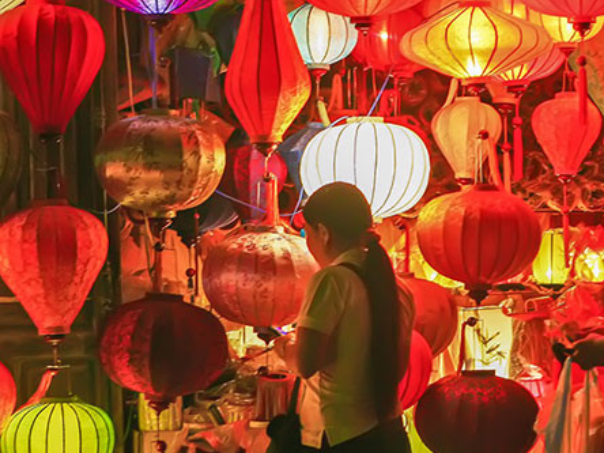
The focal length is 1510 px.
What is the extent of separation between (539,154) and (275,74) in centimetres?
236

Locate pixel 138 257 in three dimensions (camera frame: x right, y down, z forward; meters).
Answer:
(-0.82, 0.16, 7.76)

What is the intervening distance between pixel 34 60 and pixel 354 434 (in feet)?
5.94

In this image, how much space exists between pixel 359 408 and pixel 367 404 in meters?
0.03

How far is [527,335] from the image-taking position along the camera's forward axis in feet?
22.7

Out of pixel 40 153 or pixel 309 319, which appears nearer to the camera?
pixel 309 319

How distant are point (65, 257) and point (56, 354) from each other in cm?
94

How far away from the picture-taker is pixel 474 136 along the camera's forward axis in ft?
21.7

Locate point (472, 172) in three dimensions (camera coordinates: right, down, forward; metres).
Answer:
(0.75, -0.24, 6.64)

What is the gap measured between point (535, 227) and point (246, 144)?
188cm

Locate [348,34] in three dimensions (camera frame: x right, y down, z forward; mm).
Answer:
(213, -872, 6874)

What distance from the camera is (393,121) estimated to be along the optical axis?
6353 mm

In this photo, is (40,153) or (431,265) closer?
(431,265)

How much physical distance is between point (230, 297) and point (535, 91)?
2798mm

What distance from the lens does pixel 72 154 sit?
761 centimetres

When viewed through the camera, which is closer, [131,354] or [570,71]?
[131,354]

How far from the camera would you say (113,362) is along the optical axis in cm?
561

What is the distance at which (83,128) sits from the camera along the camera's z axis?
25.0ft

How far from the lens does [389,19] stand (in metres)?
6.94

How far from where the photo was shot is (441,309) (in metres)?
6.04

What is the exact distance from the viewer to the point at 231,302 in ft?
18.9
